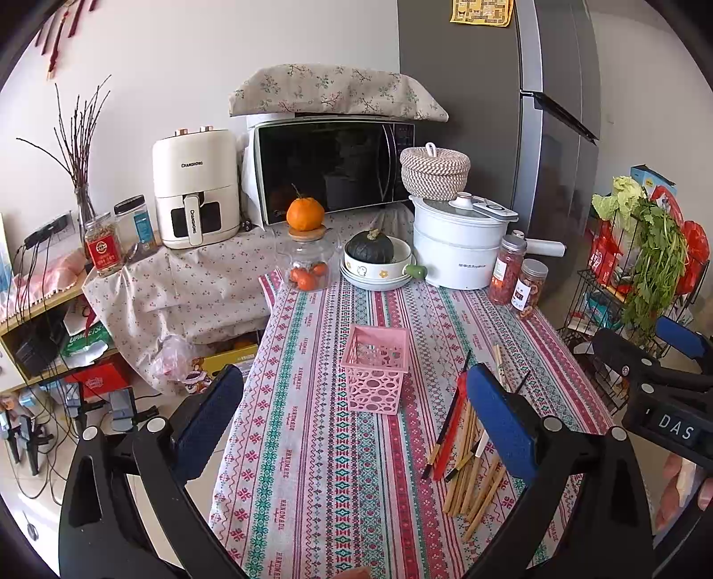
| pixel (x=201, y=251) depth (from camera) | 60.9 centimeters. |
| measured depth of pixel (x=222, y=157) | 55.5 centimeters. |
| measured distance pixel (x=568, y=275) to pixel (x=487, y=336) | 117.3 centimeters. |
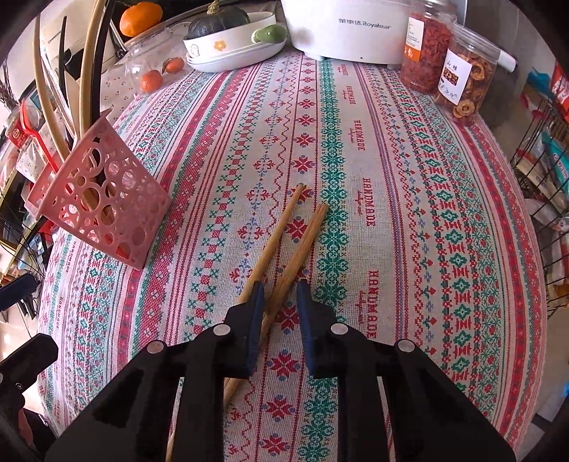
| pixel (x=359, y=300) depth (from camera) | 11.8 centimeters. |
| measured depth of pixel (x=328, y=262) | 13.0 centimeters. |
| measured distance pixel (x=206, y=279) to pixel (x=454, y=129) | 28.4 centimeters. |
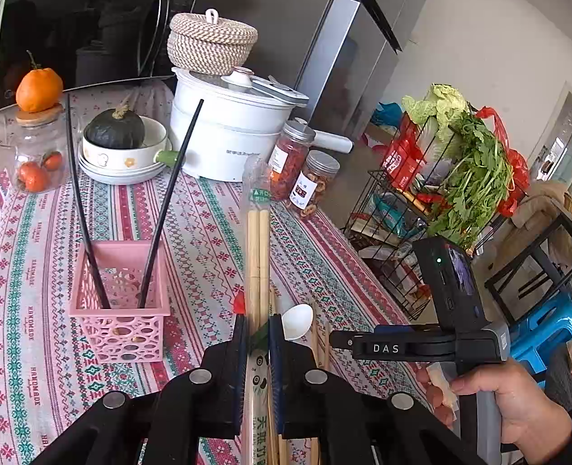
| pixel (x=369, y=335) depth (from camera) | 20.9 centimeters. |
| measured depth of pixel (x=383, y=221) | 61.0 centimeters. |
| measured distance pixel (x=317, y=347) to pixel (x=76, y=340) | 27.8 centimeters. |
